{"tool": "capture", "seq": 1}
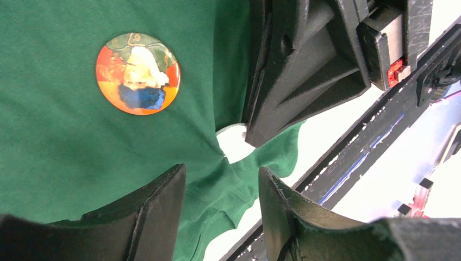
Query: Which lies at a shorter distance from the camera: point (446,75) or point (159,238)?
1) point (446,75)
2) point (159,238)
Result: 2)
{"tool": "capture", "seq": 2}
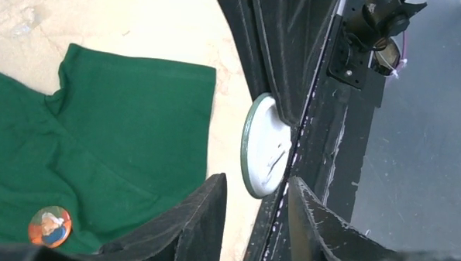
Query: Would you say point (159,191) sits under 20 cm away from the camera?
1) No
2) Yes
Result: 1)
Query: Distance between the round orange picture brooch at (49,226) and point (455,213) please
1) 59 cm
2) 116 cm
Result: 1)
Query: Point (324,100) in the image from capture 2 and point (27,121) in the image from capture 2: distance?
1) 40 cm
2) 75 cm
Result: 1)
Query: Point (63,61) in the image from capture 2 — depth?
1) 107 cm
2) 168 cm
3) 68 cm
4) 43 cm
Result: 4)
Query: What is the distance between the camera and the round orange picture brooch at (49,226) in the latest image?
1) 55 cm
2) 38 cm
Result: 2)
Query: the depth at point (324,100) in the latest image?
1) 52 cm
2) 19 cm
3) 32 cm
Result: 1)
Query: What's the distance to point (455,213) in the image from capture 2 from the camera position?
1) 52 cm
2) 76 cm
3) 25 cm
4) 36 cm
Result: 1)
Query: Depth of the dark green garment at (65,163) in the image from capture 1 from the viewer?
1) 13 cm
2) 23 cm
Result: 1)
